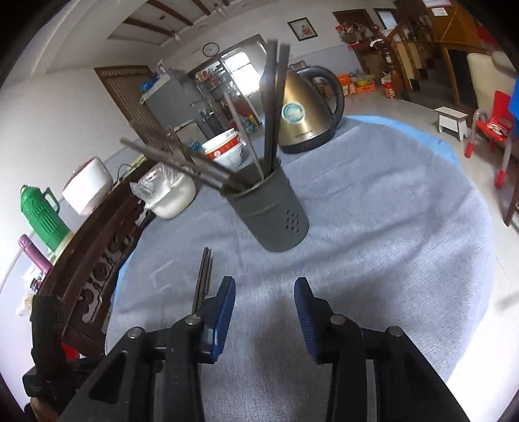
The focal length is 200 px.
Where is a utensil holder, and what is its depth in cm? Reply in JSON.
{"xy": [269, 208], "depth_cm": 21.2}
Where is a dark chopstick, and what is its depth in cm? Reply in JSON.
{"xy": [150, 153], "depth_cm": 17.9}
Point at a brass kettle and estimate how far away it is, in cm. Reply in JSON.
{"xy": [308, 123], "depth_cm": 39.6}
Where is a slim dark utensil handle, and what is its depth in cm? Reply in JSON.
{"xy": [276, 135], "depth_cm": 16.1}
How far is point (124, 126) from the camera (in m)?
1.82
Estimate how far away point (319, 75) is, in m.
0.35
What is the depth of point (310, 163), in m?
0.38
